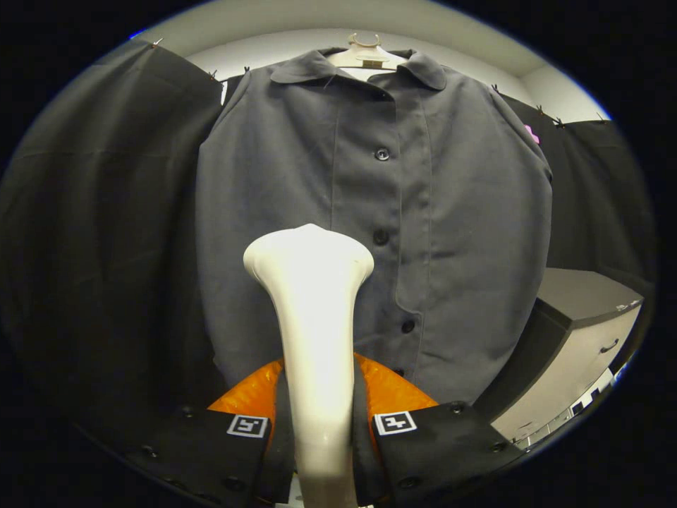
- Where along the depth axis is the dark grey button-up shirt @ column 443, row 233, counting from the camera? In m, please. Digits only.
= 0.229
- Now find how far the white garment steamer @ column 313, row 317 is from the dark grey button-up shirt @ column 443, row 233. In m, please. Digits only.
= 0.181
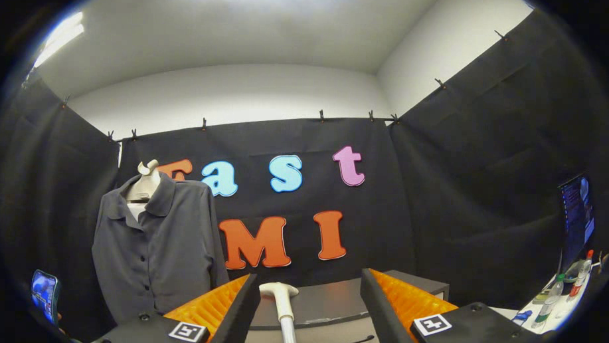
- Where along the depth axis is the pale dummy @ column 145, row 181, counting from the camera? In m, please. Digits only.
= 0.578
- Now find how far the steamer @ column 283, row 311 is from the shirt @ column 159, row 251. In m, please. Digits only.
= 0.379
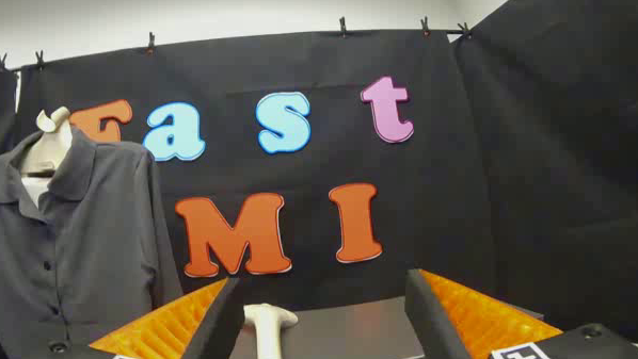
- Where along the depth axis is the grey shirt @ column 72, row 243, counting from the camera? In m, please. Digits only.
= 0.489
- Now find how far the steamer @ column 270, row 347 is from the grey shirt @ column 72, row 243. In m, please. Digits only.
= 0.385
